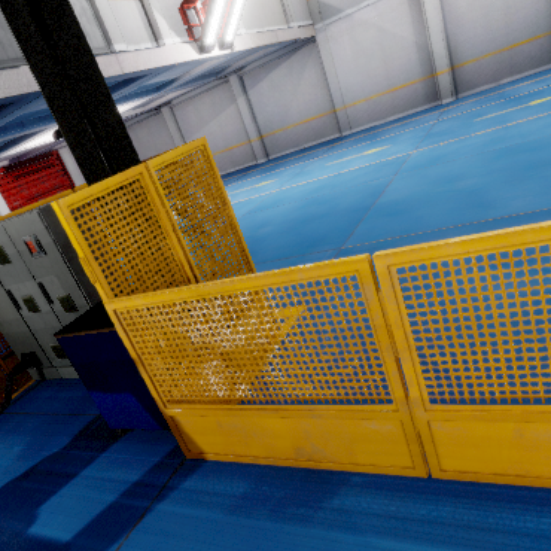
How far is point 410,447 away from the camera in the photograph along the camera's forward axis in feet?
9.27

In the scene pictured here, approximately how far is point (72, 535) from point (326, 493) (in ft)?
6.65

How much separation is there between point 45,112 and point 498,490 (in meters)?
12.6

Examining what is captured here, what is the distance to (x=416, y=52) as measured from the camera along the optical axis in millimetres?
18519

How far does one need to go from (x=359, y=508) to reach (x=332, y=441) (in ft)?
1.48

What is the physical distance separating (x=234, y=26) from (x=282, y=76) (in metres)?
7.94

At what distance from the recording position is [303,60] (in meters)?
20.4

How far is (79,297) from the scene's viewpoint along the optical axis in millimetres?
5442

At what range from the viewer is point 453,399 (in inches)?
137

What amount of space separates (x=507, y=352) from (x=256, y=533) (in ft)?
7.81

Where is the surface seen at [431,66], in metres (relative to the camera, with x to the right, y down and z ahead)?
(5.53, -7.37, 18.51)

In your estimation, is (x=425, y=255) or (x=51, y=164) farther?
(x=51, y=164)

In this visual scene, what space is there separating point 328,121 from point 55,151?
40.5ft

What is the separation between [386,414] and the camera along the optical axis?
9.15 ft

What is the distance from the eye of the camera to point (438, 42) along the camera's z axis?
1793 cm

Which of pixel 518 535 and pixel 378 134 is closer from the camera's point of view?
pixel 518 535

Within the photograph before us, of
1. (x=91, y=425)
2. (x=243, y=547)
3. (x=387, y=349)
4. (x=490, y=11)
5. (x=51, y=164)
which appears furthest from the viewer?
(x=51, y=164)

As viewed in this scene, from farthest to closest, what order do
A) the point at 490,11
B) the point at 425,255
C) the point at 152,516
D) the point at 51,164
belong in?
the point at 51,164 → the point at 490,11 → the point at 152,516 → the point at 425,255

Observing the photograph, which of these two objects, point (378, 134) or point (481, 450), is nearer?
point (481, 450)

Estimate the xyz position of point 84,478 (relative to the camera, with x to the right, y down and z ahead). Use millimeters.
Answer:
(-1736, 1847, 4039)

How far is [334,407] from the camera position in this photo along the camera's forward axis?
2960 millimetres

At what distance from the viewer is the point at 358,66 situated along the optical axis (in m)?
19.5

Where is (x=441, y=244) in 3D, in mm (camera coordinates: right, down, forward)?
(749, -123, 2241)
